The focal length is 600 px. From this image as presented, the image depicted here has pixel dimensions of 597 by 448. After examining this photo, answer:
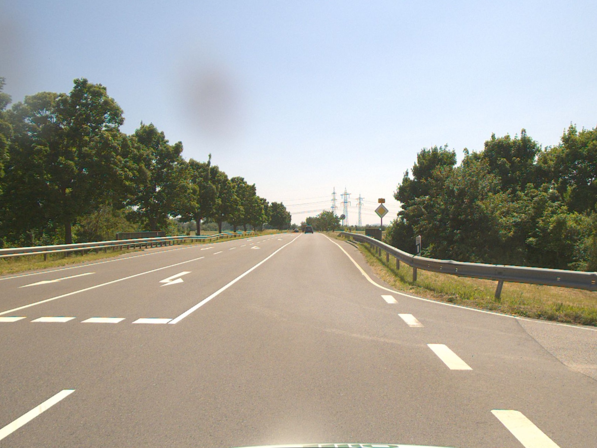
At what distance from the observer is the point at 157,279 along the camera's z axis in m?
17.4

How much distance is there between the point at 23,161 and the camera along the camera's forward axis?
35026 millimetres

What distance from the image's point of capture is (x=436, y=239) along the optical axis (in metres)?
38.4

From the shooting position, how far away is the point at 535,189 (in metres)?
38.7

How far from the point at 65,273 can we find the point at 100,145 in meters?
14.8

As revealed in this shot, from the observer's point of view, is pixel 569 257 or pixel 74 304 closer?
pixel 74 304

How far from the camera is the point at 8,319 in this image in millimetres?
10112

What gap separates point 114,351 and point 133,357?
40cm

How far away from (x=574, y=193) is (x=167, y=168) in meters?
32.1

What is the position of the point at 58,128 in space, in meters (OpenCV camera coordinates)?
(-12.90, -4.87, 32.78)

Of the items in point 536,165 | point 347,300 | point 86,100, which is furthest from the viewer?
point 536,165

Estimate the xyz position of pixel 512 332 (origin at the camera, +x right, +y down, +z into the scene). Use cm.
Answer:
(329, 159, 916)

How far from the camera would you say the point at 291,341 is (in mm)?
8271

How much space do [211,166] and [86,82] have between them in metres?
36.0

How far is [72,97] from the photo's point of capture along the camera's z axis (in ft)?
112

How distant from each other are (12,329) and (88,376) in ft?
11.5

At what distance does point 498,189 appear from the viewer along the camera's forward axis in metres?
38.1

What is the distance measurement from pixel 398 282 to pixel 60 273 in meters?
11.8

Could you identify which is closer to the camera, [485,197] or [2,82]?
[2,82]

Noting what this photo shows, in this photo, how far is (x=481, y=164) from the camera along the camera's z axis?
3662cm

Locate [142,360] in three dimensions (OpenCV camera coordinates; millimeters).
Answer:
(-1809, 1501, 7060)

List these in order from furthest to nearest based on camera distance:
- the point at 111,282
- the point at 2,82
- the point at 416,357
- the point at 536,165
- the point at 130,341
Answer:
the point at 536,165 → the point at 2,82 → the point at 111,282 → the point at 130,341 → the point at 416,357

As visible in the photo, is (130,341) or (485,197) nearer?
(130,341)
